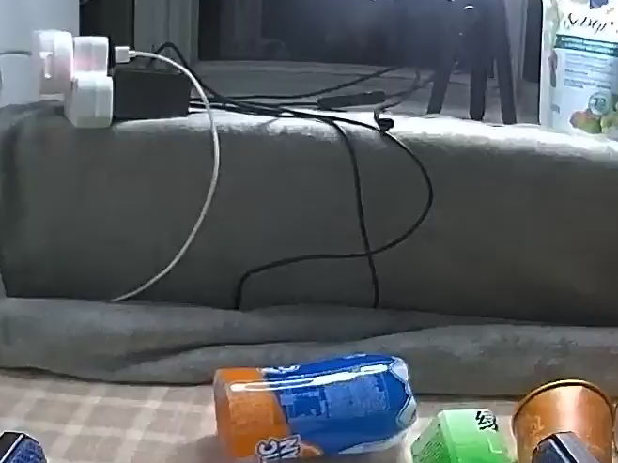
(1) How wide must the gripper open to fit around the orange-and-blue bottle at (316, 411) (m)?
Solution: 0.061
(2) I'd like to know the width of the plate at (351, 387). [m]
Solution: Can't see any plate
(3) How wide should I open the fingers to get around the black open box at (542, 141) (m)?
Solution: Not found
